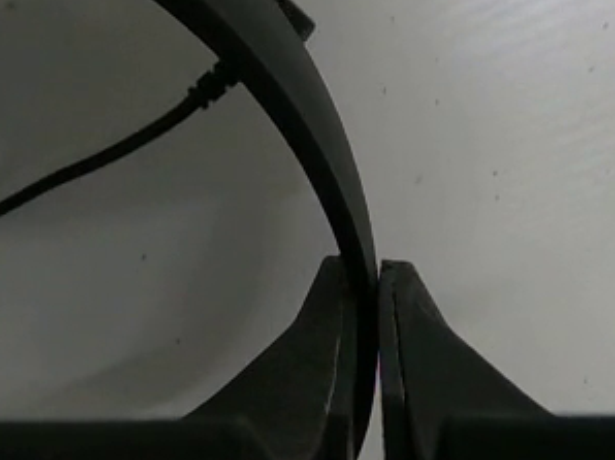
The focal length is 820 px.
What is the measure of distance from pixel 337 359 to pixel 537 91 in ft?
0.290

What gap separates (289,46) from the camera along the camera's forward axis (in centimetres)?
11.3

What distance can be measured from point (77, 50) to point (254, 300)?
0.069 metres

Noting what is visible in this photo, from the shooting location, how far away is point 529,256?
18.7 cm

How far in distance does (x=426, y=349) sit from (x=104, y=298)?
10.3cm

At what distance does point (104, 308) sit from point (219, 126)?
0.052 m

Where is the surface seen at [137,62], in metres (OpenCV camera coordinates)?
(-0.032, -0.031, 0.153)

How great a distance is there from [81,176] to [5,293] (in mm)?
35

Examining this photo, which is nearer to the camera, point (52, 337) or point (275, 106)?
point (275, 106)

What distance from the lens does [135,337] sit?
0.192 m

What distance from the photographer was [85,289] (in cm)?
18.3

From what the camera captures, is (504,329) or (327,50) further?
(504,329)

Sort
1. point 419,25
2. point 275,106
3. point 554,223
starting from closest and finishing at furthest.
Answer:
point 275,106 < point 419,25 < point 554,223

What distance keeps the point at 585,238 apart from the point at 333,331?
0.325 feet

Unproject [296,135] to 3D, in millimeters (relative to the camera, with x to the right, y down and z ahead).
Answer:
(-1, -13, 109)

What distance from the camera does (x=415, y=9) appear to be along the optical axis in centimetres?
15.0

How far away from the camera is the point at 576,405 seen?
0.219 metres

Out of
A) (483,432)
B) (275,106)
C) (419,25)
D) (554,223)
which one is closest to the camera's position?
(483,432)

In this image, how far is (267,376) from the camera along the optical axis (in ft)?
0.308

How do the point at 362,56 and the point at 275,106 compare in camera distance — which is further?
the point at 362,56

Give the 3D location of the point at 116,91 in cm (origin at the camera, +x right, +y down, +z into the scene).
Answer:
(-3.6, -2.6, 15.6)

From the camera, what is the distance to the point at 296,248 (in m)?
0.180

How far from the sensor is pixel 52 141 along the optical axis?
0.161 m
